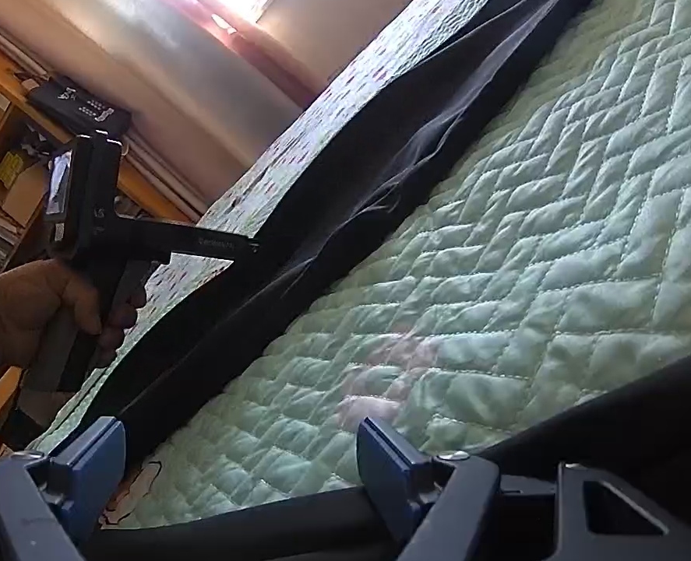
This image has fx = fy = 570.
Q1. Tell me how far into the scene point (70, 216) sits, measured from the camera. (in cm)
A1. 37.9 centimetres

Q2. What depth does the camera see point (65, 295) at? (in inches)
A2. 15.4 inches

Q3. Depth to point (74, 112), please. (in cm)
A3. 210.2 centimetres

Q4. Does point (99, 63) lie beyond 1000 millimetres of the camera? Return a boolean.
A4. true

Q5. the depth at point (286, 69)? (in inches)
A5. 89.6 inches

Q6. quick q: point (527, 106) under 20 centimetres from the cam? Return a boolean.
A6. false

